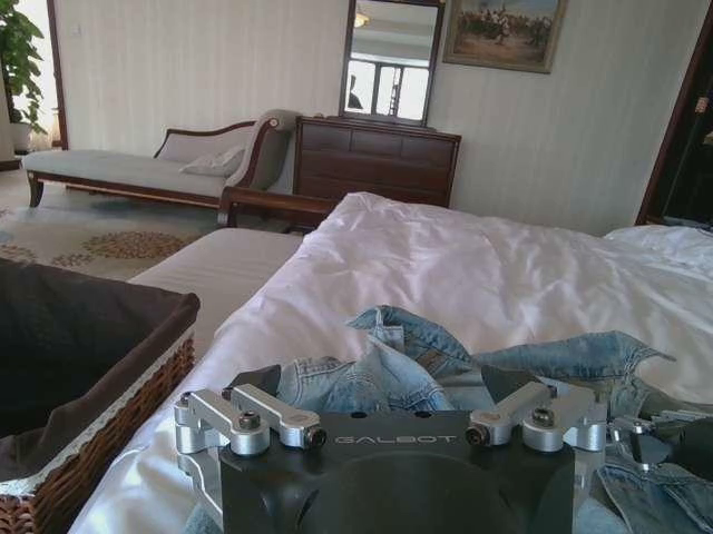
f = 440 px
The photo places the point at [486, 337] at a depth of 0.72 m.
Measured in 3D, the distance from the point at [627, 169] to the point at [28, 175] is 4.48 m.
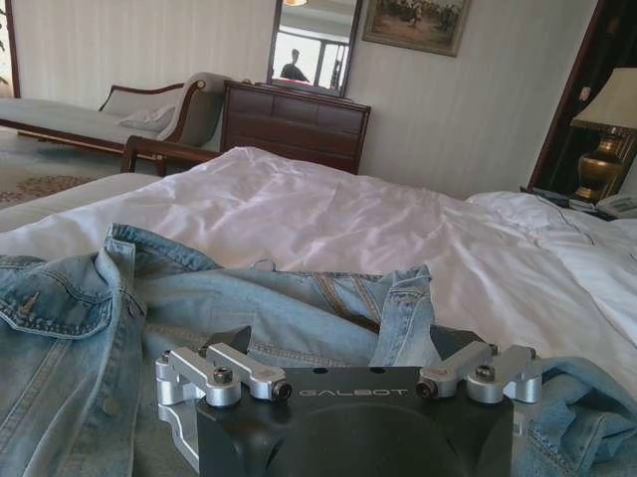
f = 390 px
The photo places the point at [390, 62] at a depth of 3.30 m.
Measured in 3D, the distance from the point at [246, 252] to the point at [601, 364] is 0.61 m.
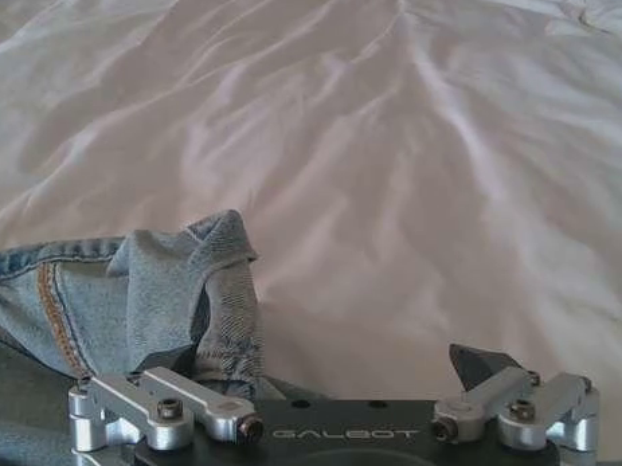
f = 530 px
The photo places the point at [597, 117] at a depth of 0.51 m.
Measured in 3D, the distance from the point at [61, 331] to the point at [579, 160] is 0.42 m.
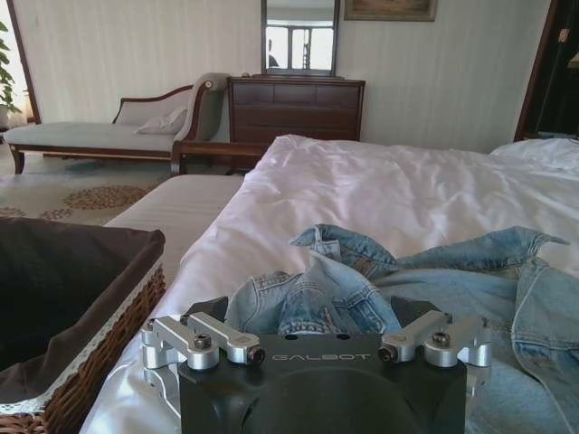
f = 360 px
The photo places the point at [439, 87] at a depth of 3.35 m.
Measured in 3D, the distance from the point at [85, 52] to the point at [403, 141] is 3.20 m.
